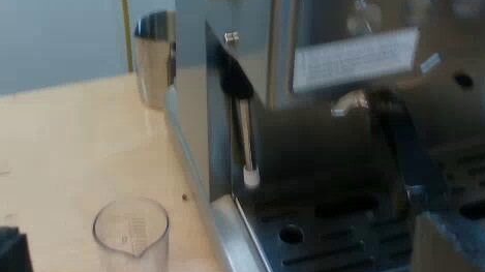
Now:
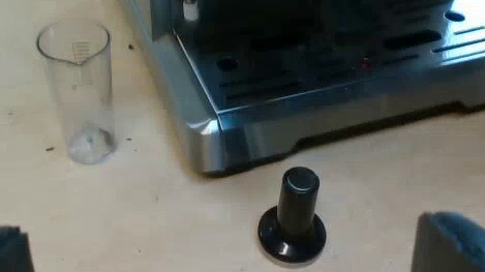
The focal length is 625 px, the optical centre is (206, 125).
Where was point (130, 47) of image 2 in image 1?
[184, 197]
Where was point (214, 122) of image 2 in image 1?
out of view
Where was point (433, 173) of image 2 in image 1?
out of view
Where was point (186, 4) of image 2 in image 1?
[247, 171]
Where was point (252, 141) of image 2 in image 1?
out of view
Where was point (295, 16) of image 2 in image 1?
[360, 175]
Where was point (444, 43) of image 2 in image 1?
out of view
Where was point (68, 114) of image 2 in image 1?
out of view
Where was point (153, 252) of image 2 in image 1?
out of view
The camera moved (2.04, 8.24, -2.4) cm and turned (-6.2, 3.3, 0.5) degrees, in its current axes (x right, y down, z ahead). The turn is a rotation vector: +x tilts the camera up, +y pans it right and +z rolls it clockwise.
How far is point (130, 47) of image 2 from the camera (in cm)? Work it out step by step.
Match in image 1: (184, 197)
Lens distortion: small
Without the rotation = (184, 197) rotated by (6.2, -3.3, -0.5) degrees = (148, 130)
Shift in y = 130 - 47 = 83 px
Pixels from centre = 130 - 125 = 5 px
Depth = (focal length * move down - pixels from centre * move ahead) / shift = (625 * 8.24 - 5 * (-2.4)) / 83 = (5150 - (-12)) / 83 = 5162 / 83 = 62.2 cm
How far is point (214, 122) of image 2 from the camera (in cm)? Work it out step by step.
Match in image 1: out of view, so can't triangulate
Depth by eye ~ 46.9 cm
